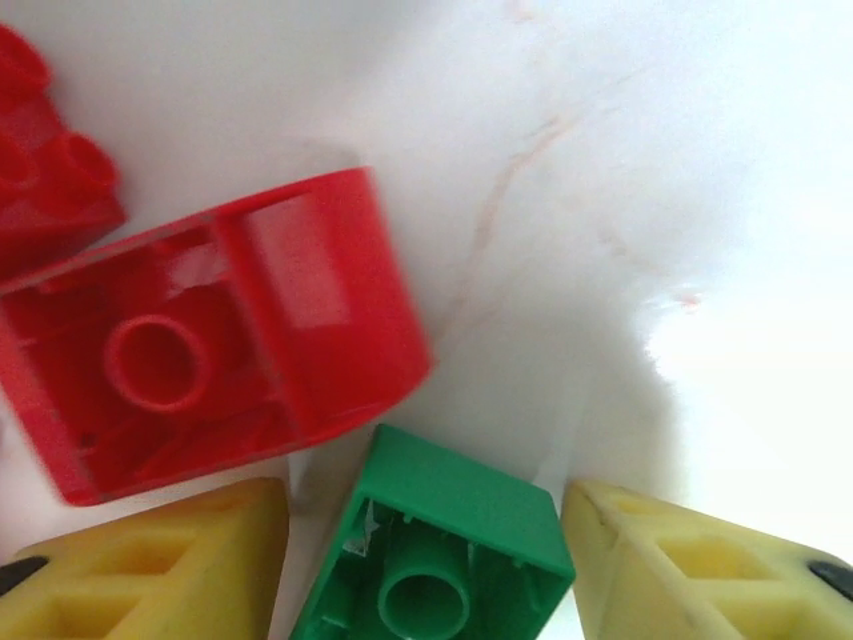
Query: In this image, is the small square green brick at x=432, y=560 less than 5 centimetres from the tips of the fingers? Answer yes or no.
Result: yes
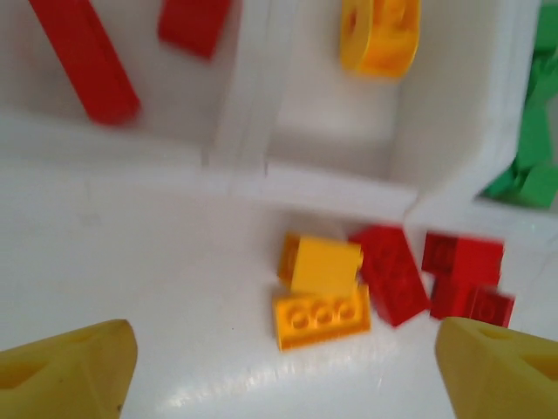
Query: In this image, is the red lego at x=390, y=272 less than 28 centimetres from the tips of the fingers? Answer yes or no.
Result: yes
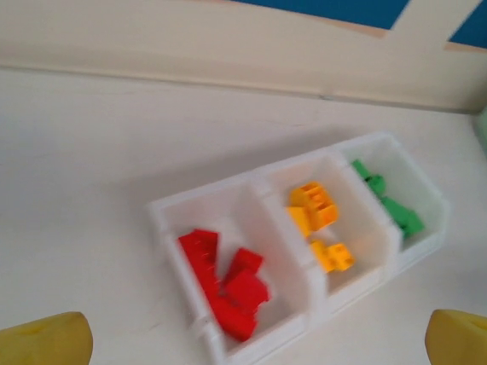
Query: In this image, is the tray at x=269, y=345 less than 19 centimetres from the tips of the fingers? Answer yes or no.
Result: no
